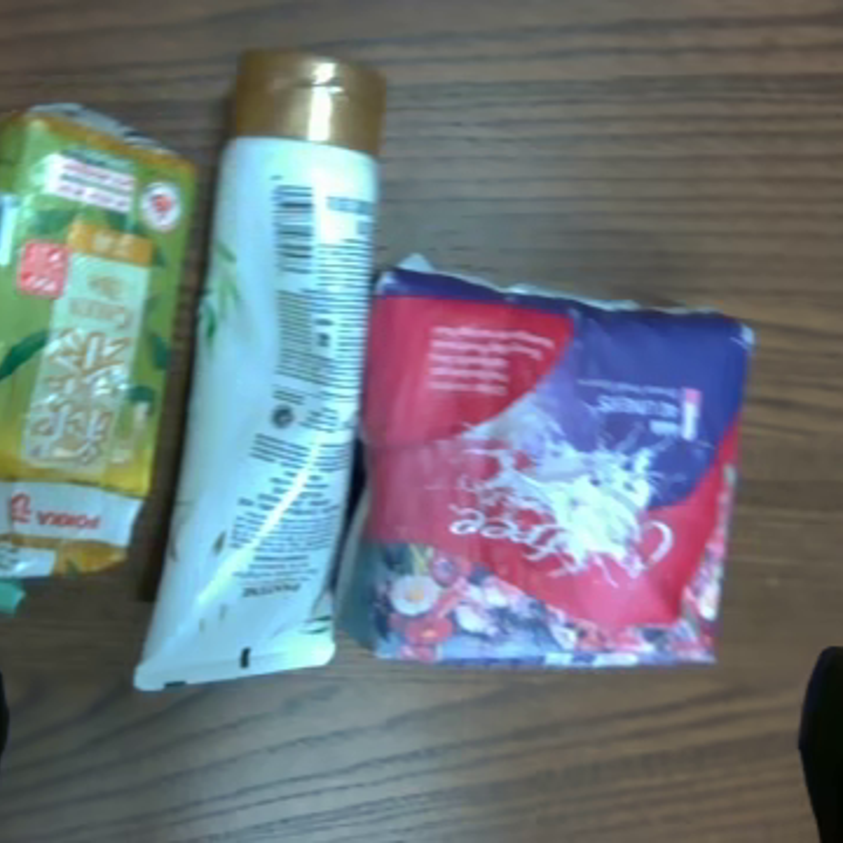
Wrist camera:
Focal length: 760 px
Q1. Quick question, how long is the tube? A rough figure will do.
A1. I'd guess 208 millimeters.

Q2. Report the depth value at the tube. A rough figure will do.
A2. Somewhere near 261 millimeters.

